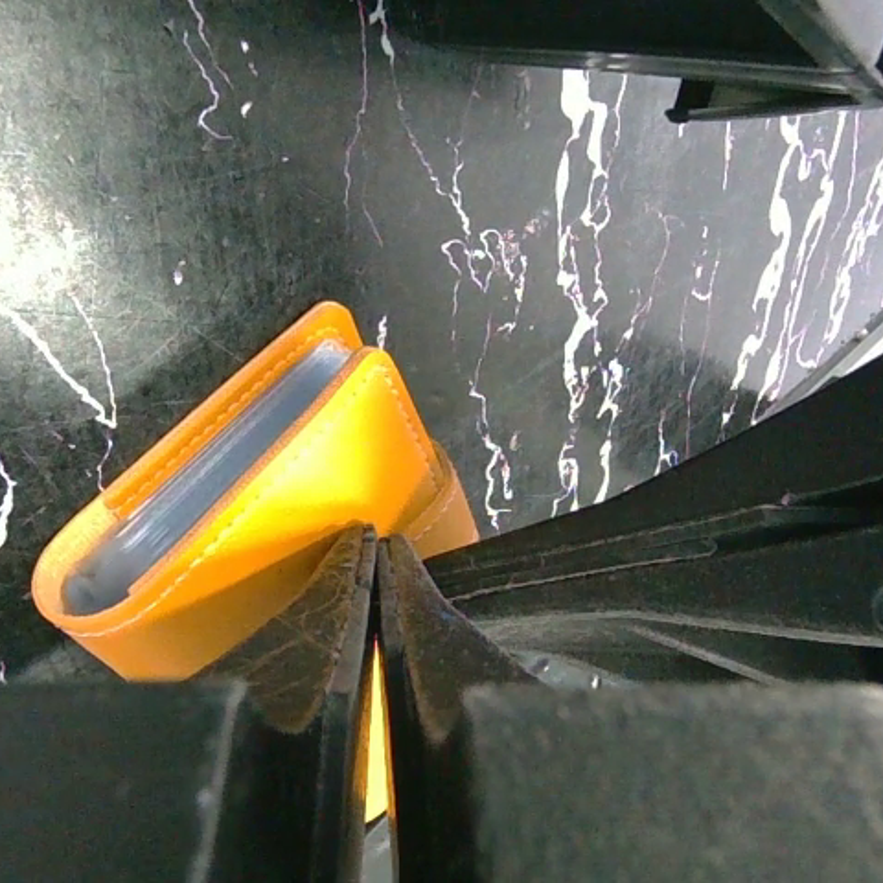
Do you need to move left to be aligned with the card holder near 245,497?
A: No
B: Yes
B
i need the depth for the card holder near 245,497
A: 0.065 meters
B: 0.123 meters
B
